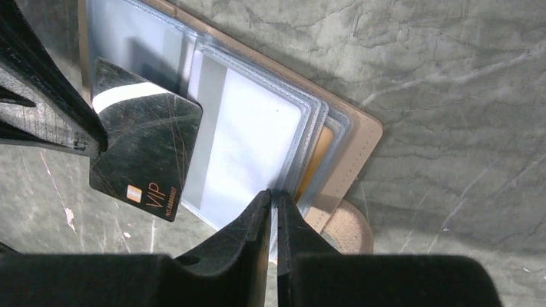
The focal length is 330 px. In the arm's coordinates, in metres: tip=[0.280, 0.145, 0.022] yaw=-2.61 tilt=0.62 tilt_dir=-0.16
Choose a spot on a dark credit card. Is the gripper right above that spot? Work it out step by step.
Dark credit card: at (150, 119)
Going straight down, the gripper lands at: (289, 183)
Error right in the image ~ -0.068 m
Error up in the image ~ 0.026 m
Image right, in the arm's axes = (cos(yaw), sin(yaw)) = (cos(-2.61), sin(-2.61)) = (-0.862, -0.507)
Image up, in the arm's axes = (-sin(yaw), cos(yaw)) = (0.507, -0.862)
Move = error right * image right + error up * image up = -0.068 * (-0.862, -0.507) + 0.026 * (0.507, -0.862) = (0.072, 0.012) m
Goal = tip + move = (0.280, 0.145) + (0.072, 0.012) = (0.352, 0.157) m
Distance to move = sqrt(0.072**2 + 0.012**2) = 0.073 m
Lined up (within 0.02 m)? 0.073 >= 0.02, so no
